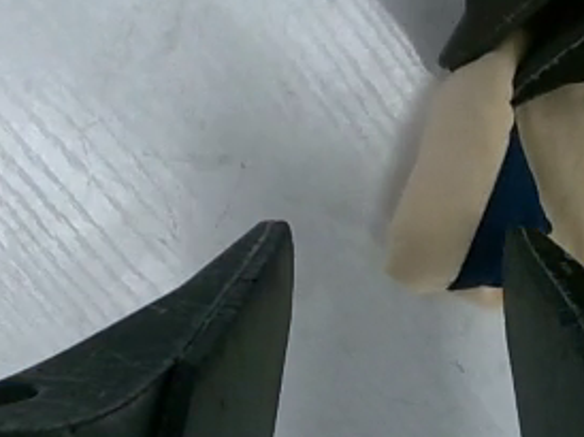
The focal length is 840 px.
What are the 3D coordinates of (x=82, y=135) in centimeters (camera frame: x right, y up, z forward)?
(-4.5, 1.9, 18.8)

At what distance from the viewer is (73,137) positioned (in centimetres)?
18.8

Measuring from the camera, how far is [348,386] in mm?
199

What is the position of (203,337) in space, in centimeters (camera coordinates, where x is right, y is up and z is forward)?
(-0.9, -1.3, 9.5)

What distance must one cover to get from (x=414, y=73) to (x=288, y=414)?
8.3cm

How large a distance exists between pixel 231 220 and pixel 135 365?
0.347ft

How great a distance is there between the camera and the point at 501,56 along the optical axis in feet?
0.528

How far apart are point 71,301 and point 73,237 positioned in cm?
1.4

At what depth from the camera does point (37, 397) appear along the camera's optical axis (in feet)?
0.252

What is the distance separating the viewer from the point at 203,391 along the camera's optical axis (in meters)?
0.088

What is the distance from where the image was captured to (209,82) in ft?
0.614

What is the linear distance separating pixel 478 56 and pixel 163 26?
69 millimetres

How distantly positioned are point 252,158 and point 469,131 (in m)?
0.049

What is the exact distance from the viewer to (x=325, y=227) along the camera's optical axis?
0.193 meters

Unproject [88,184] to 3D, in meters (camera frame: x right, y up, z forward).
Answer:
(-0.044, 0.008, 0.190)

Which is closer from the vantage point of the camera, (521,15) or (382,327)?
(521,15)

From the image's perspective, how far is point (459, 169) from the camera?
18.2 cm

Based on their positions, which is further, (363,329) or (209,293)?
(363,329)

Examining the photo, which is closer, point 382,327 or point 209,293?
point 209,293

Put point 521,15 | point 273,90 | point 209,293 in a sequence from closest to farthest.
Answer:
1. point 209,293
2. point 521,15
3. point 273,90

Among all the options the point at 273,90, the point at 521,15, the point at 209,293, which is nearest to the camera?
the point at 209,293

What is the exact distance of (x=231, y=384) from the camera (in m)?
0.102
